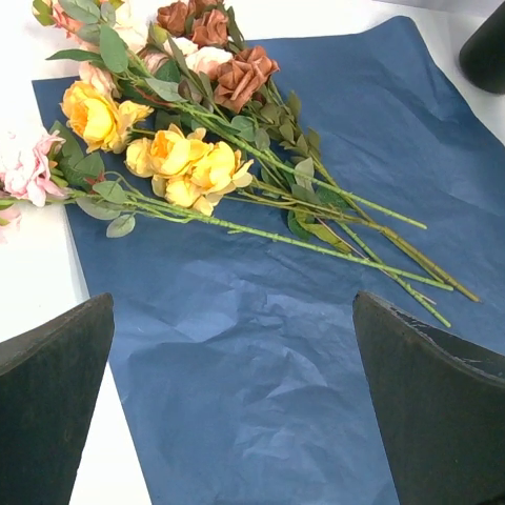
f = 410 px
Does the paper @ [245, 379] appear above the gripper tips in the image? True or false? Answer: False.
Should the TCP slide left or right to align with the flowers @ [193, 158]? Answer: Left for the flowers @ [193, 158].
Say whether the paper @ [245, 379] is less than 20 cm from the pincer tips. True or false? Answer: false
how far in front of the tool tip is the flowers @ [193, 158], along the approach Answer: The flowers @ [193, 158] is 21.8 cm ahead.
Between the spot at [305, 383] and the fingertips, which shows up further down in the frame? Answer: In the frame, the spot at [305, 383] appears further down.
